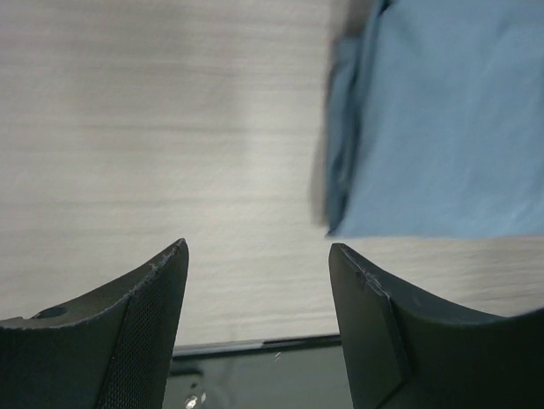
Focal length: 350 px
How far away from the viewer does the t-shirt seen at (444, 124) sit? The t-shirt seen at (444, 124) sits about 30.1 cm away.
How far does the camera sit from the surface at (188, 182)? About 31.0 cm from the camera.
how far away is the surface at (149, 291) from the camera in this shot 9.5 cm from the camera.
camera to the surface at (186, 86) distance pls The depth is 28.3 cm.
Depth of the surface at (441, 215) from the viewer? Roughly 33.0 cm.
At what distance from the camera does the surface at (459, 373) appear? I'd say 5.7 cm.
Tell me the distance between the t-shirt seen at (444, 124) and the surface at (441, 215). That's roughly 8.6 cm.
